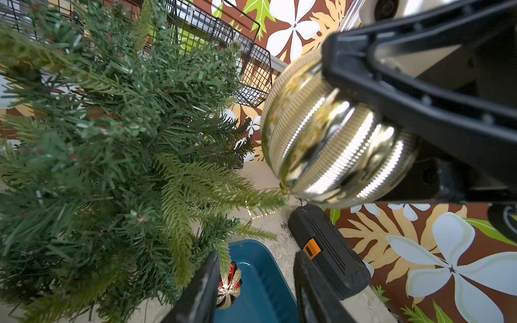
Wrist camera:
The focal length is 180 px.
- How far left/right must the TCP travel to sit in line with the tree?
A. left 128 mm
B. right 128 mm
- A
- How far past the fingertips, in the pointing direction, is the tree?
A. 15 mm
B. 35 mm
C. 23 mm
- B
